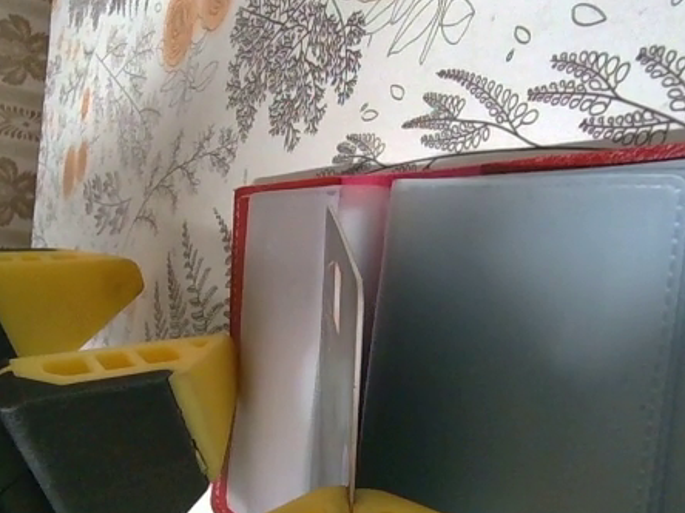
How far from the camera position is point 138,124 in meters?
0.30

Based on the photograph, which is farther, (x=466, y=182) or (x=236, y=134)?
(x=236, y=134)

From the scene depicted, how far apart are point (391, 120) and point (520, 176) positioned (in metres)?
0.05

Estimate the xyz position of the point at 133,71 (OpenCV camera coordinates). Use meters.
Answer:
(-0.109, -0.096, 0.319)

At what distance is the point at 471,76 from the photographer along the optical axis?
121 millimetres

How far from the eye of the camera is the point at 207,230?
221 millimetres

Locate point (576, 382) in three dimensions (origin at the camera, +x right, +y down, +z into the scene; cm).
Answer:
(3.5, 1.9, 8.8)

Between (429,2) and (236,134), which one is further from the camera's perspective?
(236,134)

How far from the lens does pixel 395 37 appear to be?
0.464 ft

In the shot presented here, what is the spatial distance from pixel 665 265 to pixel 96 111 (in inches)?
14.67

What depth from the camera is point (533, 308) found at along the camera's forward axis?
0.10 m

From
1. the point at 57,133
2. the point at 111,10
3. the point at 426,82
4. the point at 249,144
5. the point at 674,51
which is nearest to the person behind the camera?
the point at 674,51

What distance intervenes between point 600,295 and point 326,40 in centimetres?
11.0

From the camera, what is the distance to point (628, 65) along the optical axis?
0.306 ft

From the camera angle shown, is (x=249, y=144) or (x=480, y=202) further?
(x=249, y=144)

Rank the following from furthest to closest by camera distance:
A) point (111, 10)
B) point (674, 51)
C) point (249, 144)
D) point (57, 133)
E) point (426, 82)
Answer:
point (57, 133) > point (111, 10) > point (249, 144) > point (426, 82) > point (674, 51)

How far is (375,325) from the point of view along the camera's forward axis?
12.6 cm

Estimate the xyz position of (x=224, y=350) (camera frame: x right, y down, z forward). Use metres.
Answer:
(-0.034, 0.027, 0.171)

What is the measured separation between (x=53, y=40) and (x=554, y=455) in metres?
0.58

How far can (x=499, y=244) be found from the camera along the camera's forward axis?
10.1 centimetres

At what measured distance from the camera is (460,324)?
0.350ft

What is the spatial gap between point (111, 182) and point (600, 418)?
1.012 feet
